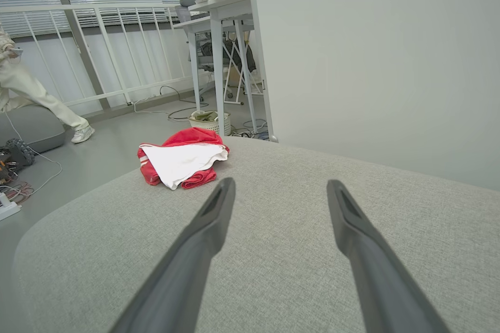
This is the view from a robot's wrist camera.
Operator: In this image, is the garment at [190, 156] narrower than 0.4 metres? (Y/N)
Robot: Y
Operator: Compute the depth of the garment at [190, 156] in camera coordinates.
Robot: About 0.438 metres
